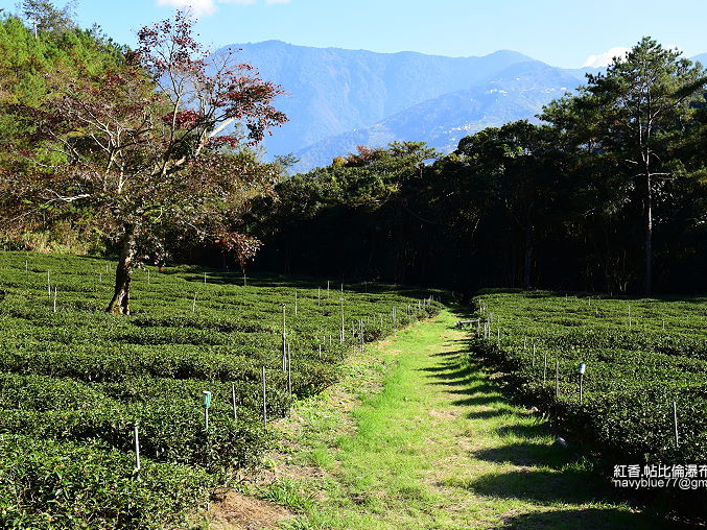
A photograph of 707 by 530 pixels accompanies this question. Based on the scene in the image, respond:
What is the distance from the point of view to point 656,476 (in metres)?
7.15

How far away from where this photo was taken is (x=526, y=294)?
35.0 metres

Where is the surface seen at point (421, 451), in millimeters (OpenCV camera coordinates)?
(1208, 3310, 10074)

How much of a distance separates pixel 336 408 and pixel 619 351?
829cm

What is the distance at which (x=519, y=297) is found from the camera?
108 feet

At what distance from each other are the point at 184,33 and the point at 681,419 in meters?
19.0

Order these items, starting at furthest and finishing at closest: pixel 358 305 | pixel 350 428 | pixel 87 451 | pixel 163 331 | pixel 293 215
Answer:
1. pixel 293 215
2. pixel 358 305
3. pixel 163 331
4. pixel 350 428
5. pixel 87 451

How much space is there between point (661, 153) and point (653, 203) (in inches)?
132

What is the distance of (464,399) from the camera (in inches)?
536

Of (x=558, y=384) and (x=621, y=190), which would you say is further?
(x=621, y=190)

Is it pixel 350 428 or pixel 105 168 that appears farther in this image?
pixel 105 168

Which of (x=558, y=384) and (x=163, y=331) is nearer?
(x=558, y=384)

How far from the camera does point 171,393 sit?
10.1 metres

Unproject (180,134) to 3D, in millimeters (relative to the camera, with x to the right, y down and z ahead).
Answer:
(-6920, -5241, 23111)

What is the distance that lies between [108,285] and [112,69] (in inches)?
451

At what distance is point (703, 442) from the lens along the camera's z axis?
7.26 meters

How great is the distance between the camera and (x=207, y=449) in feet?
25.5

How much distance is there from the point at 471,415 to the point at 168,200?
12.3m

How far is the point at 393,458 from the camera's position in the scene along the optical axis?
9.57 m

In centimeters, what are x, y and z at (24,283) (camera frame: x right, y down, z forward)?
(-1461, 81, 2593)

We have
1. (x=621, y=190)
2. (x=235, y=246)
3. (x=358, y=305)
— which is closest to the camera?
(x=235, y=246)

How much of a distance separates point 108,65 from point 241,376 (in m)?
60.0

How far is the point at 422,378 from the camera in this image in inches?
629
